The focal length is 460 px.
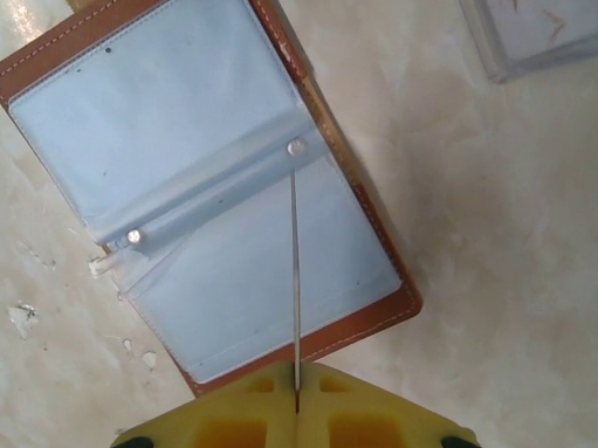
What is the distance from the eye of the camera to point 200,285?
17.8 centimetres

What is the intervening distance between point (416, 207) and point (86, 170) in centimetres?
12.6

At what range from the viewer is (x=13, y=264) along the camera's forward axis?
0.192m

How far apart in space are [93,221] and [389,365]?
136 mm

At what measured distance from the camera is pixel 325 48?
0.540 ft

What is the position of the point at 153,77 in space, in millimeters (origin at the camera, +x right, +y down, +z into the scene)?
(-51, -51, 159)

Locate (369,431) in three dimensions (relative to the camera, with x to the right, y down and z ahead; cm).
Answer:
(1.1, 3.2, 7.2)

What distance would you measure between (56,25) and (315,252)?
123 millimetres

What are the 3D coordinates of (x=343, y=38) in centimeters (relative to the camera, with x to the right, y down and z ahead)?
(1.6, -6.7, 16.3)

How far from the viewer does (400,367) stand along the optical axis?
7.99 inches

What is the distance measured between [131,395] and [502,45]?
21.1 cm

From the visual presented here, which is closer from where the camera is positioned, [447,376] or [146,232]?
[146,232]

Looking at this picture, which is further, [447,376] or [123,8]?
[447,376]

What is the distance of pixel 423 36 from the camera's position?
0.534 ft

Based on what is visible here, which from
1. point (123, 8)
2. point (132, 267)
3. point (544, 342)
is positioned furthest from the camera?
point (544, 342)

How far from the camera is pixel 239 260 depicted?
175mm

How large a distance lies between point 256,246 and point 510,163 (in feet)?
0.335

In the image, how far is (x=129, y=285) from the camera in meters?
0.177

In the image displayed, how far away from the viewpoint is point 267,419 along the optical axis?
70 mm

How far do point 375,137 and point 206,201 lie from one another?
68mm

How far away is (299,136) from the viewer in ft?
0.536

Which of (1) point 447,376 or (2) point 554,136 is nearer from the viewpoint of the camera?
(2) point 554,136

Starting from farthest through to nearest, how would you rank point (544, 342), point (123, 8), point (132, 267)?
1. point (544, 342)
2. point (132, 267)
3. point (123, 8)
